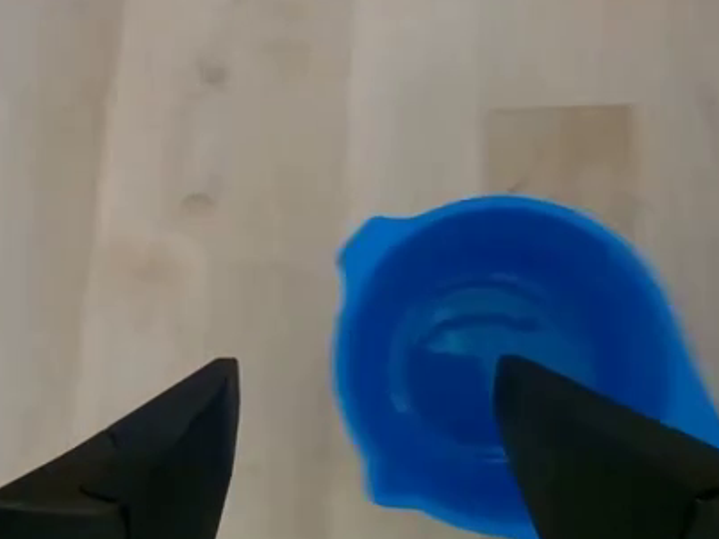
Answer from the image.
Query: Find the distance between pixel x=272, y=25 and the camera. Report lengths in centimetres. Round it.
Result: About 22 centimetres
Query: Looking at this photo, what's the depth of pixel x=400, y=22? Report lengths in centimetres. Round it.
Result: About 21 centimetres
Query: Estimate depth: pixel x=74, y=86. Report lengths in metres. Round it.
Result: About 0.22 metres
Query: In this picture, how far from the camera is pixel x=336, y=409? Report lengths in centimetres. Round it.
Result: About 18 centimetres
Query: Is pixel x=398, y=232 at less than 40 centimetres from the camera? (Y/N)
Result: Y
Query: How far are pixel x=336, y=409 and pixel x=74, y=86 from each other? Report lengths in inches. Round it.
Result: About 6 inches
